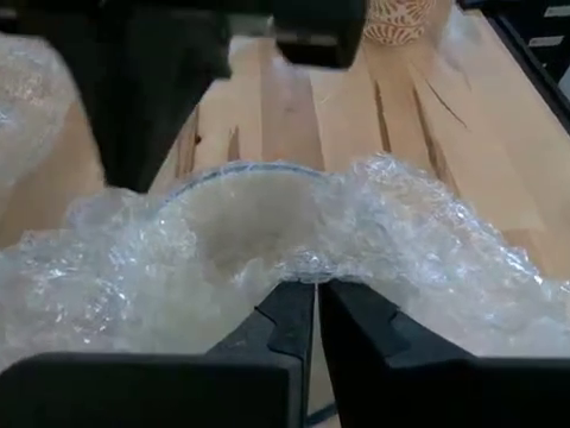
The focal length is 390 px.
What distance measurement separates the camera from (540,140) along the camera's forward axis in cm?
28.6

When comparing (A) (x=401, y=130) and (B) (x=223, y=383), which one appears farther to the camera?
(A) (x=401, y=130)

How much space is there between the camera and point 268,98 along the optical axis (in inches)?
12.73

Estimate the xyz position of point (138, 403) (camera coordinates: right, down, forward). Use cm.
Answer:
(-1.5, 1.9, 3.7)

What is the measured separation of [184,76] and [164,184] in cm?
11.2

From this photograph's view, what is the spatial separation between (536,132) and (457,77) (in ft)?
0.272

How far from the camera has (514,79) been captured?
0.334 m

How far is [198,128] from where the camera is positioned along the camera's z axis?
302 millimetres

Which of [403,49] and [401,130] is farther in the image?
[403,49]

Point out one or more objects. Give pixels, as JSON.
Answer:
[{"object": "bubble wrap", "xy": [392, 257]}]

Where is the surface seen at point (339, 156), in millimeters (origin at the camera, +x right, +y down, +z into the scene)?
(39, -42, 282)

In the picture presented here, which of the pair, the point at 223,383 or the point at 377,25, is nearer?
the point at 223,383

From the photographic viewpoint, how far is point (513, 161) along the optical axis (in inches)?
10.82

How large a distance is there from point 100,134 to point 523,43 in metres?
0.383

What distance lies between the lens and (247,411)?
3.7cm

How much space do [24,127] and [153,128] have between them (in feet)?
0.723

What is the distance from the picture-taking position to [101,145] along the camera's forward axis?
0.533 feet

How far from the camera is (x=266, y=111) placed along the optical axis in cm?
31.4
